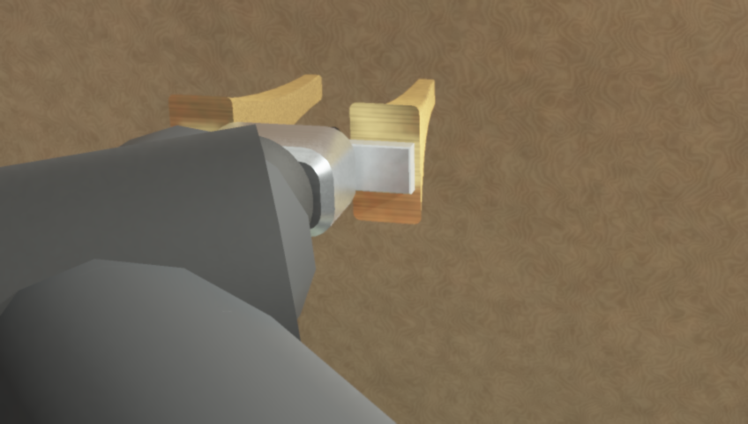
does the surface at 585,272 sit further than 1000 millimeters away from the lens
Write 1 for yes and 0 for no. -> 0
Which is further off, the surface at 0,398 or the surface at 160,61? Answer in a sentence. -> The surface at 160,61, it's more distant.
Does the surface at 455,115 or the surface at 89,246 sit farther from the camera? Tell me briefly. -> Probably the surface at 455,115.
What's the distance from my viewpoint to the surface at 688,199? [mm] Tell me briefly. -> Around 592 millimeters.
